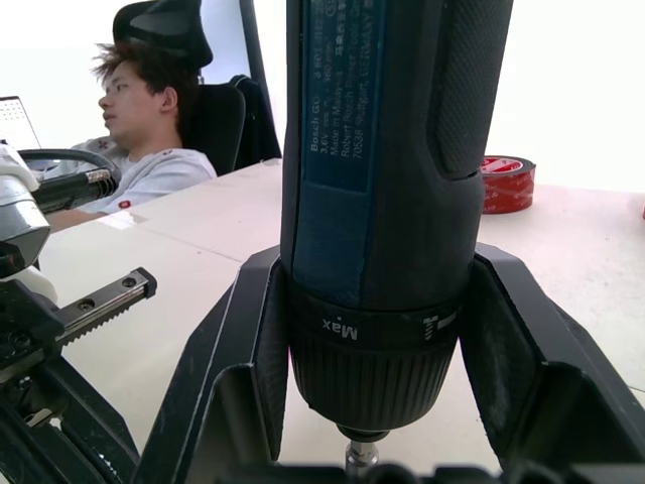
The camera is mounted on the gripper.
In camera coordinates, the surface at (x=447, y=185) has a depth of 2.5 inches.
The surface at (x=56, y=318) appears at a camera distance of 5.4 inches.
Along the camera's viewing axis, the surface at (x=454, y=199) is 2.5 inches out.
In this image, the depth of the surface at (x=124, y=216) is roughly 25.1 inches.
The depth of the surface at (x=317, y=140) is 2.5 inches.
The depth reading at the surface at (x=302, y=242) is 2.8 inches.
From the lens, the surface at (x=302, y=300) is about 3.0 inches away.
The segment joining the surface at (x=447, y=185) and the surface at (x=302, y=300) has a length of 1.3 inches.
